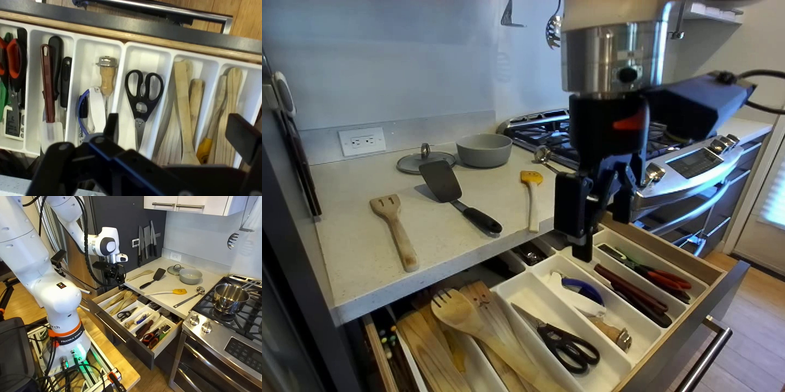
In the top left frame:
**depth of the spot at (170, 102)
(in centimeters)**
Around 43.6 cm.

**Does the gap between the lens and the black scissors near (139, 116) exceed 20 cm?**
yes

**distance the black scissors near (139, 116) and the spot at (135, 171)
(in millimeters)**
Looks like 356 mm.

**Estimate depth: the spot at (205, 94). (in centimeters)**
I'd say 41.1 cm.

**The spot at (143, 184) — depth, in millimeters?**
I'd say 78 mm.

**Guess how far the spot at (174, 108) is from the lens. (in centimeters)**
The depth is 42.8 cm.

